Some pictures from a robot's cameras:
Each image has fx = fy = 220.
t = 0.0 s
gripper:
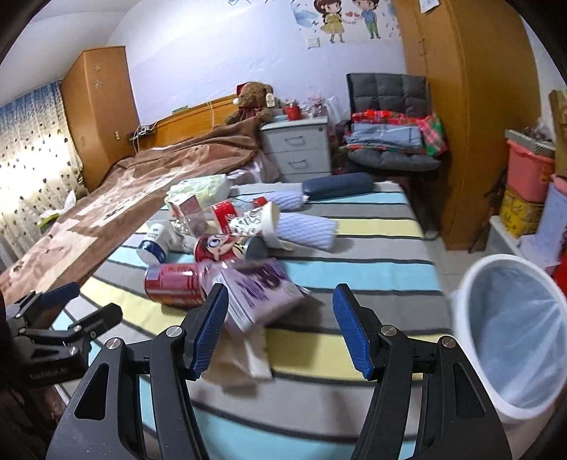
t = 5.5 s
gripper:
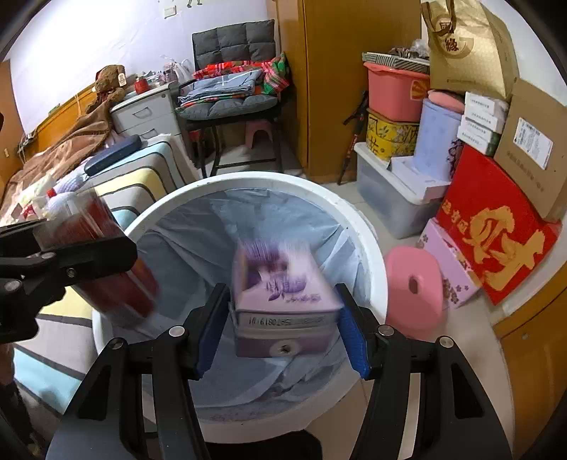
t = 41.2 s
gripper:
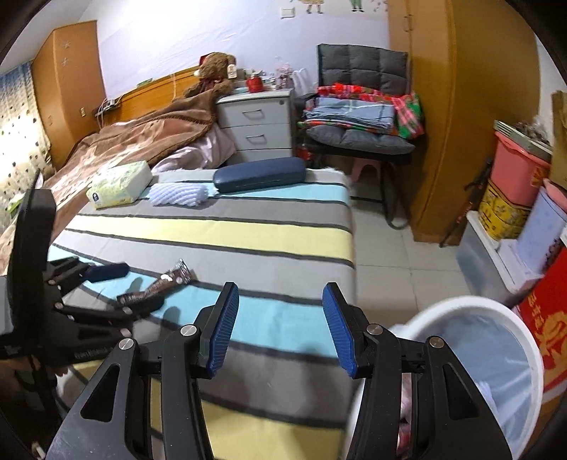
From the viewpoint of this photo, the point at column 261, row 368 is 5 inches away.
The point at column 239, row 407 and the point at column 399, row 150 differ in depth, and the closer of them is the point at column 239, row 407.
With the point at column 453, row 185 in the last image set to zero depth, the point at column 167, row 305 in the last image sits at -17 inches.
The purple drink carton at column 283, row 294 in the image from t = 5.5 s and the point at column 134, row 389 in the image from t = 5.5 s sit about 3 inches from each other.
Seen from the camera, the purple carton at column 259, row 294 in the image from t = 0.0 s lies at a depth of 7 inches.
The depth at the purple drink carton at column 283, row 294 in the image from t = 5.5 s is 4 inches.
